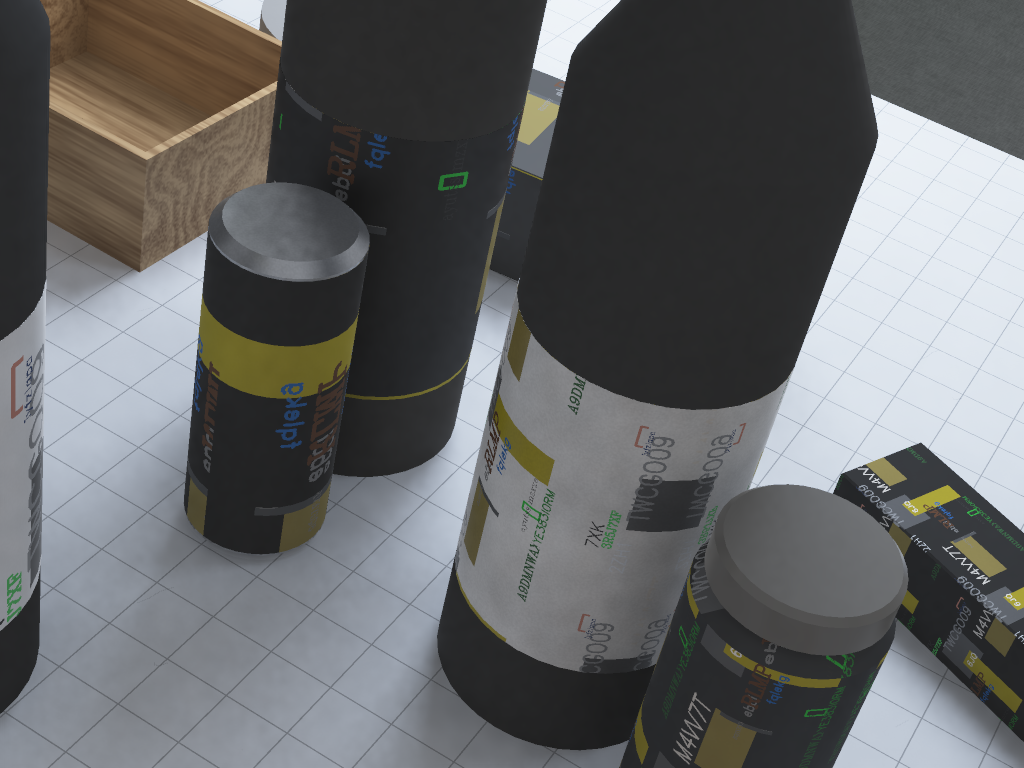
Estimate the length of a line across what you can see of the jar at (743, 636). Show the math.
Actual span: about 5.8 cm
Edges: (674, 612), (872, 682)
Span in the image = sqrt((872 - 674)^2 + (682 - 612)^2) = 210 px
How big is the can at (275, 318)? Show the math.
Actual span: about 13.8 cm
Edges: (237, 552), (297, 184)
Span in the image = sqrt((297 - 237)^2 + (552 - 184)^2) = 373 px
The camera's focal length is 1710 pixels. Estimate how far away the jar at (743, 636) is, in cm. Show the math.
Distance = focal length * actual span / span in the image = 1710 * 5.8 / 210 = 47.2 cm
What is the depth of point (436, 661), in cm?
60.7
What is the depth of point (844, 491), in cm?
67.2
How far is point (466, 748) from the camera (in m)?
0.579
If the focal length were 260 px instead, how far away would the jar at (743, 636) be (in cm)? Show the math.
Distance = focal length * actual span / span in the image = 260 * 5.8 / 210 = 7.2 cm
